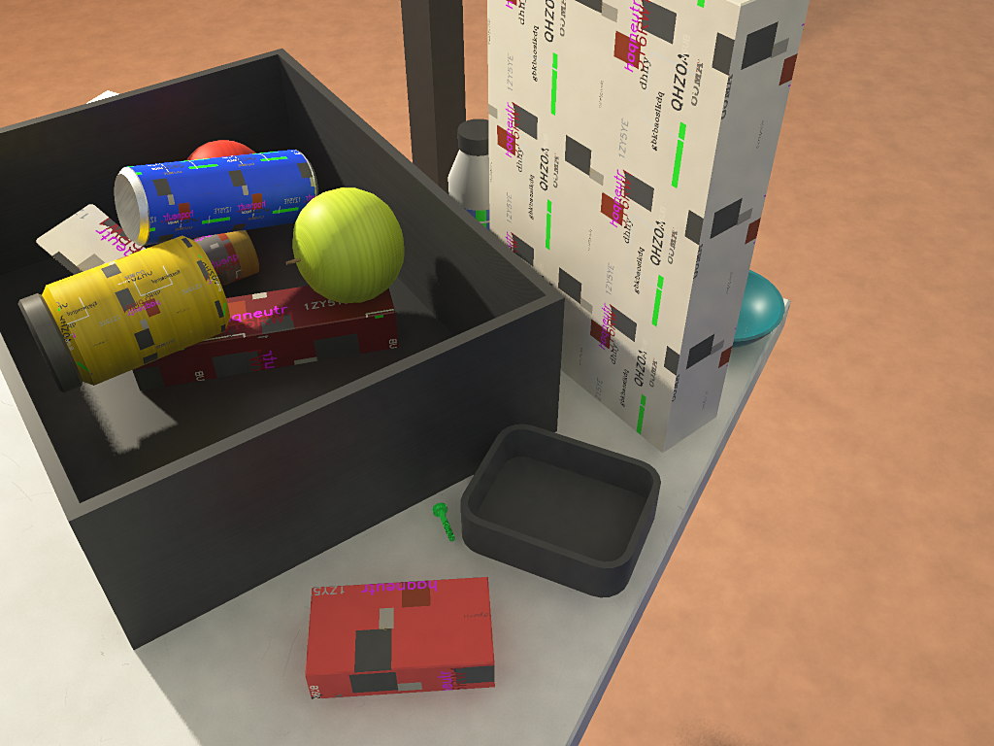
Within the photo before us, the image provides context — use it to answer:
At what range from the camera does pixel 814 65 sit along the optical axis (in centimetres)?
292.4

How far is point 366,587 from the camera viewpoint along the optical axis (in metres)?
0.55

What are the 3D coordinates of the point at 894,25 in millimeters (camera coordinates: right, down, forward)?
(1270, -1109, 3115)

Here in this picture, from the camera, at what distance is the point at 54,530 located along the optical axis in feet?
2.02

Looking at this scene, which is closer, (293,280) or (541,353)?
(541,353)

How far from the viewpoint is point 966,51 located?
2984 millimetres

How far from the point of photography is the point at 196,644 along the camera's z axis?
1.830 feet

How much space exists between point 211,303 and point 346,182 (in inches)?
8.15

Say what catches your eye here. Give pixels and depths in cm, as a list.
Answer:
- box (400, 638): 53.0 cm

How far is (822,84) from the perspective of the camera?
2.84 meters

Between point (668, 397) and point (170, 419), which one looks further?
point (170, 419)

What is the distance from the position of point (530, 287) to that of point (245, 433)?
0.20m

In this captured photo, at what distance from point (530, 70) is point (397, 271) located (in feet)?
0.58

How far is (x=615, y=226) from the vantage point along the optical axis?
590mm

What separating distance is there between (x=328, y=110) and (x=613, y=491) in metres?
0.38

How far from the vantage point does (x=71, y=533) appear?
0.61 meters

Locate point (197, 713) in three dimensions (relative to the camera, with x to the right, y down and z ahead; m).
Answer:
(-0.162, 0.184, 0.528)
